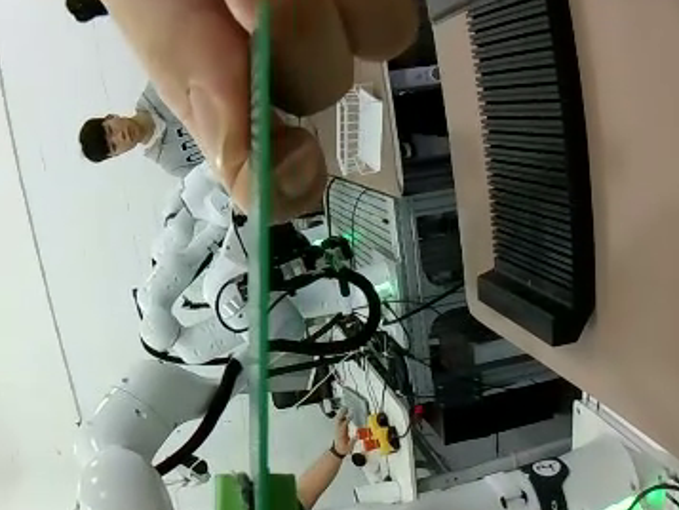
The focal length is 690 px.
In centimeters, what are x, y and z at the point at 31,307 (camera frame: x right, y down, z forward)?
(-238.5, 38.0, 494.5)

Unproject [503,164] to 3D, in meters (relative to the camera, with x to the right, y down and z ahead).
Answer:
(0.178, -0.099, 0.729)

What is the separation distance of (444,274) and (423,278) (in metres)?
0.08

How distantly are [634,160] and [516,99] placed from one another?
0.17m

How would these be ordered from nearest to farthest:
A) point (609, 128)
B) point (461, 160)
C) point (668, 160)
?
point (668, 160)
point (609, 128)
point (461, 160)

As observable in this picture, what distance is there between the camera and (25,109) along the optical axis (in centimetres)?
457.9

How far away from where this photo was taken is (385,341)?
81.04 inches

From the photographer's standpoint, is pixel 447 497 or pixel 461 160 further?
pixel 461 160

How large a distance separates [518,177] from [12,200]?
479.9 centimetres

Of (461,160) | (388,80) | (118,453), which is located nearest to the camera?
(118,453)

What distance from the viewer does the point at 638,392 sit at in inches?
22.49

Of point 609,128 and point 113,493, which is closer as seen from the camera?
point 609,128

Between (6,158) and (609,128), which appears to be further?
(6,158)

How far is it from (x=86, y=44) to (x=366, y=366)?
11.619 ft

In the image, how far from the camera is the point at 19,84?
4519mm

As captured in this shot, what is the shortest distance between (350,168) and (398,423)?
77.7cm

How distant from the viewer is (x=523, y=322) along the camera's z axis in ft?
2.24

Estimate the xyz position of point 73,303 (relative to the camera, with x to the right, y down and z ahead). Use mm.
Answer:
(-2067, 359, 5054)

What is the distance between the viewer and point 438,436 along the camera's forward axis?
251.7 cm

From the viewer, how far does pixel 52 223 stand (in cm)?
485.5

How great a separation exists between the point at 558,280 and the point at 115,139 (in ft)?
7.99

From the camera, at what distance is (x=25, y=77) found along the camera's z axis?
452.2 centimetres

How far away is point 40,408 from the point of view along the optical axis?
5135mm
